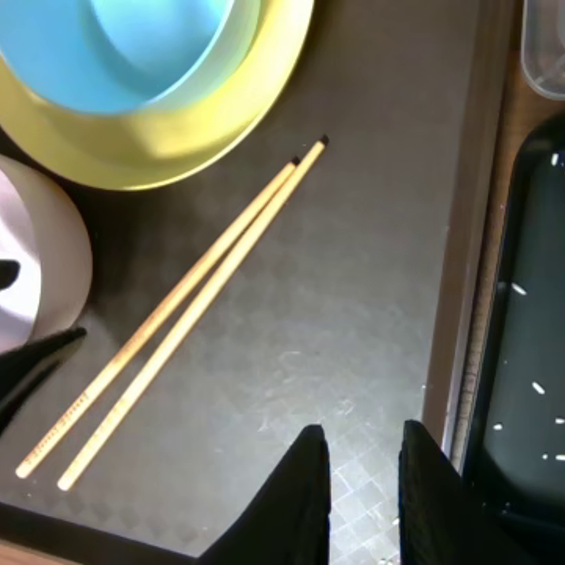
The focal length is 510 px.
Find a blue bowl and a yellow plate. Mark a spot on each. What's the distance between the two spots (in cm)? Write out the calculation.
Blue bowl: at (112, 57), depth: about 24.3 cm
Yellow plate: at (132, 151), depth: about 25.5 cm
Difference in the image plane: about 4.3 cm
Depth difference = 25.5 - 24.3 = 1.2 cm
Total distance = sqrt(difference in the image plane^2 + depth difference^2) = sqrt(4.3^2 + 1.2^2) = 4.5 cm
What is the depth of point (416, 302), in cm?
23.4
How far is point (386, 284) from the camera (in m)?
0.236
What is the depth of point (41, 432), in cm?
29.1
